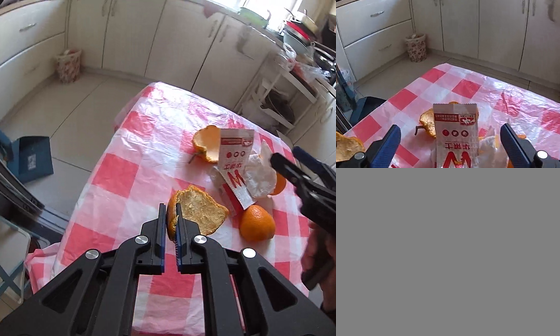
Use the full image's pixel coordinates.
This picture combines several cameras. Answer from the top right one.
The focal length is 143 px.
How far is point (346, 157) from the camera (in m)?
0.142
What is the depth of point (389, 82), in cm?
114.1
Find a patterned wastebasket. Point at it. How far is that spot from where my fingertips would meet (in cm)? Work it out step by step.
Where the fingertips would meet: at (451, 127), depth ≈ 12.9 cm
Patterned wastebasket: at (416, 48), depth ≈ 129.9 cm
Forward = object depth − fingertip depth = 129.9 − 12.9 = 117.0 cm
Right of the fingertips ≈ -32.6 cm
Down from the fingertips ≈ -42.6 cm
Straight-line distance = √(forward² + right² + down²) = √(117.0² + (-32.6)² + (-42.6)²) = 128.7 cm
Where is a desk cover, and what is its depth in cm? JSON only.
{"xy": [531, 105], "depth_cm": 28.0}
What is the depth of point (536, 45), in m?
0.819
